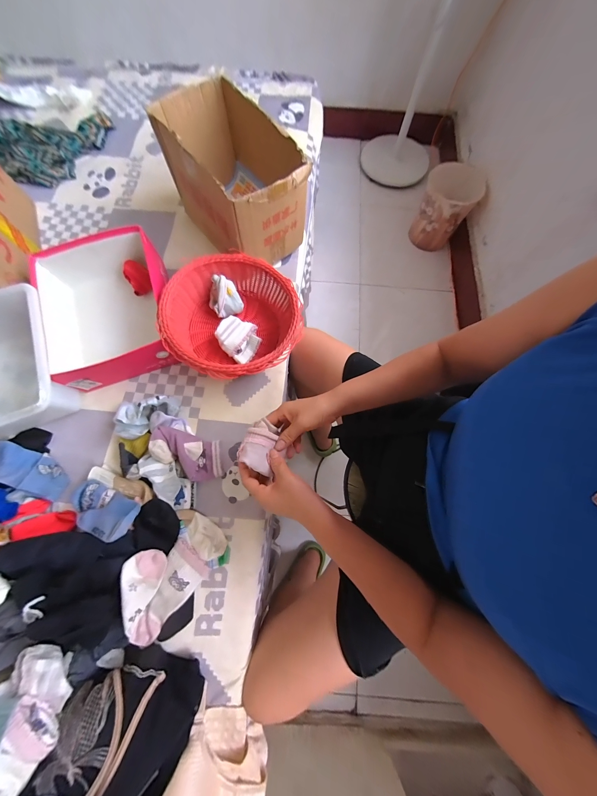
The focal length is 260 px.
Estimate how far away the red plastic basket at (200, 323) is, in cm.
57.0
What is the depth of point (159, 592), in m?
0.421
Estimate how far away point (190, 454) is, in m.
0.511
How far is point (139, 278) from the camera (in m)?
0.616
